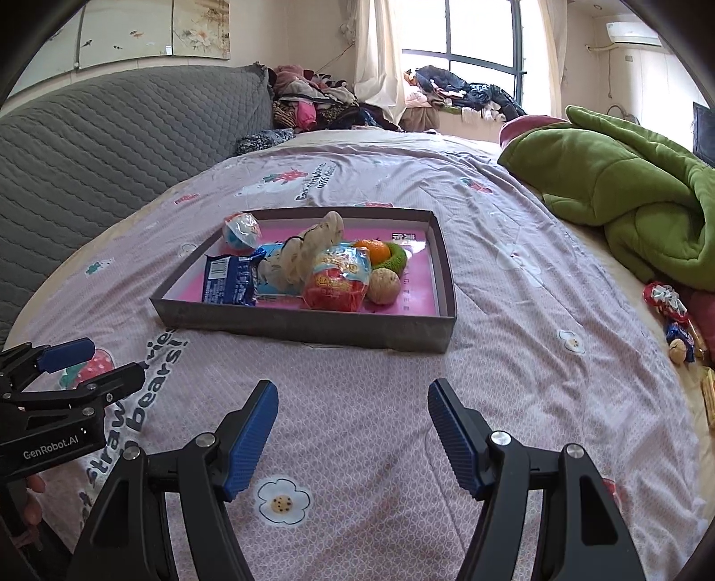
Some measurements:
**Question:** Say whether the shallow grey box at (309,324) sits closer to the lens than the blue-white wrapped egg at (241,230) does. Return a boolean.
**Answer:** true

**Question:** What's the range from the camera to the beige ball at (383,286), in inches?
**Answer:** 9.3 in

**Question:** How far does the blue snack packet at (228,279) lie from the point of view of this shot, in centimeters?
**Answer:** 23.6 cm

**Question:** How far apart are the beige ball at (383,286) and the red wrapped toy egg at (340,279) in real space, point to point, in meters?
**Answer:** 0.044 m

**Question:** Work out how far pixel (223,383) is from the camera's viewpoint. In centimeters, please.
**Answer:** 18.7 cm

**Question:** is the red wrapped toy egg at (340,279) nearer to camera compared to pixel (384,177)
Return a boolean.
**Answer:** true

